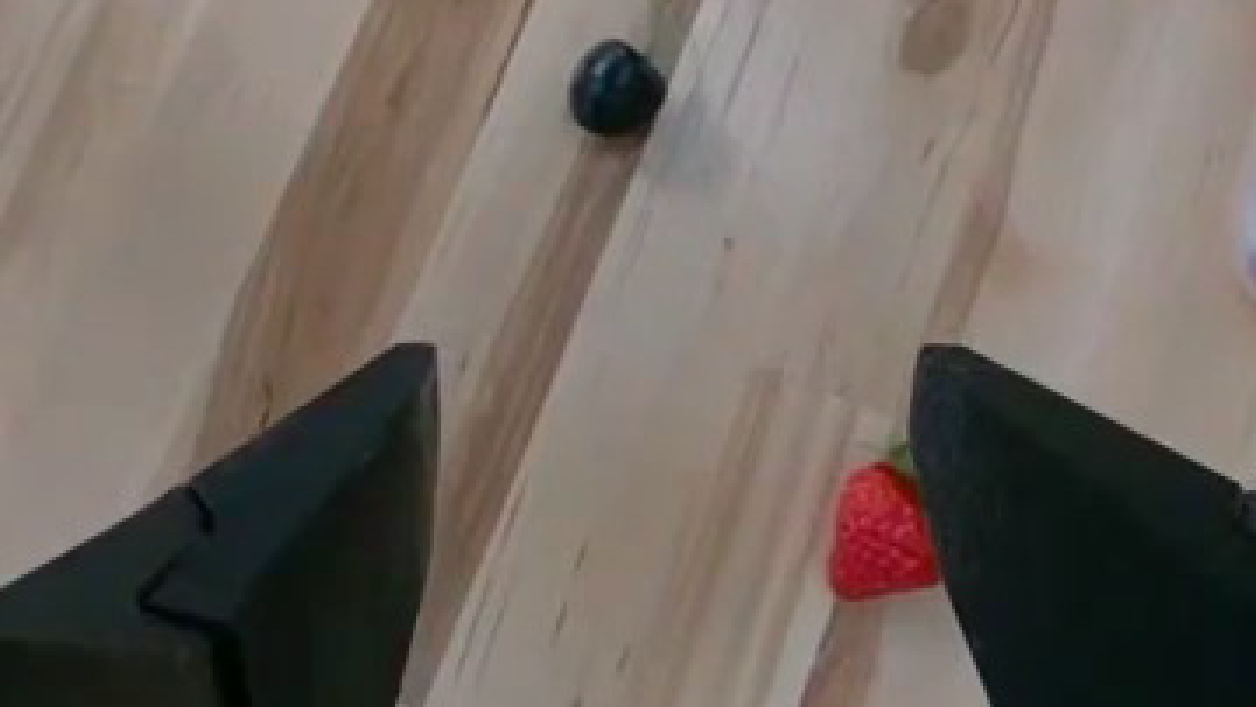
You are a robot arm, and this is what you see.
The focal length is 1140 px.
(1) Is the red strawberry located at (879, 547) to the left or right of the small dark berry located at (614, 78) in the image?
Solution: right
(2) Given a 0.01 meters finger opening, is the small dark berry too wide? Write 1 for yes and 0 for no.
Solution: 1
